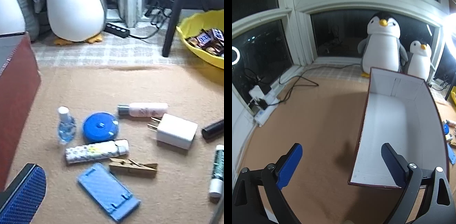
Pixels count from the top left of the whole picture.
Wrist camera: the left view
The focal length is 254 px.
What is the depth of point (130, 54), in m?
0.490
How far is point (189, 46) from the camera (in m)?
0.432
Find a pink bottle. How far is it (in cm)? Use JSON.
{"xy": [144, 109], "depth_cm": 35.9}
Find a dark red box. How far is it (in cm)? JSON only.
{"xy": [0, 121], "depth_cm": 27.9}
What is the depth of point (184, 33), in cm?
48.0
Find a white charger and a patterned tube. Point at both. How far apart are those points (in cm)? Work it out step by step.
White charger: pixel (177, 131), depth: about 32.3 cm
Patterned tube: pixel (97, 150), depth: about 31.4 cm
Gap in the image plane: about 10.5 cm
Depth gap = 32.3 - 31.4 = 0.9 cm
Straight-line distance = sqrt(gap in the image plane^2 + depth gap^2) = sqrt(10.5^2 + 0.9^2) = 10.5 cm
